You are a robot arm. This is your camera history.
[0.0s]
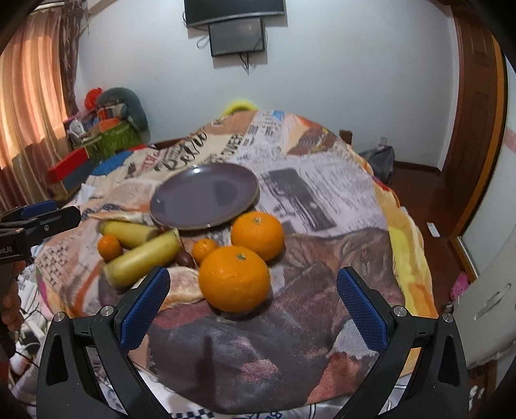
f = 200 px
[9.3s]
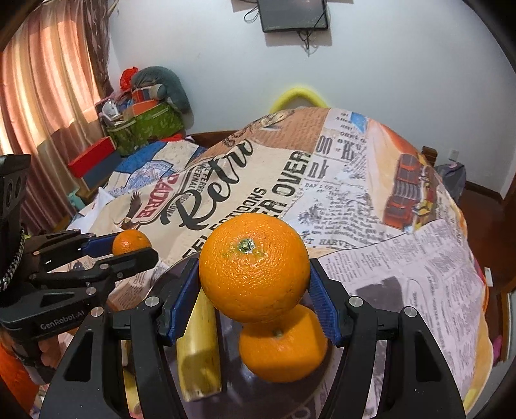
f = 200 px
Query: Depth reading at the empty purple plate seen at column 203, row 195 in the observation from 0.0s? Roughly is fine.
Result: 14 in.
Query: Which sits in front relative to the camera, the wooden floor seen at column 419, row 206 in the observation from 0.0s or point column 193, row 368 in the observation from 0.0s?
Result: That's point column 193, row 368 in the observation from 0.0s.
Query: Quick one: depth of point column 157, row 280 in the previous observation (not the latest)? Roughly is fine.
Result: 4 in or so.
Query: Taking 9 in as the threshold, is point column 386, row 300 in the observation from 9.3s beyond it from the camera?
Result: No
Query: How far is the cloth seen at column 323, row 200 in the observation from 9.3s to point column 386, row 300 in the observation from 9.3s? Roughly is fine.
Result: Looks like 7 in.
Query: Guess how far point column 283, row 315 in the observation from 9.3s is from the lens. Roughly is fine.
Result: It's roughly 4 in from the lens.
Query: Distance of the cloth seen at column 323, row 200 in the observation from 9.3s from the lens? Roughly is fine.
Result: The depth is 12 in.
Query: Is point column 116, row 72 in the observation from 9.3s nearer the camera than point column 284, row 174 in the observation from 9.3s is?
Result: No
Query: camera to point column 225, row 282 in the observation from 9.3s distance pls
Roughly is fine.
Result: 3 in or so.
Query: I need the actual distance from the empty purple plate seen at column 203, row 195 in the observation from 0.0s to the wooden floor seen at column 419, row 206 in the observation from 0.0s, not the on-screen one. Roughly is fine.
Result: Looks like 64 in.
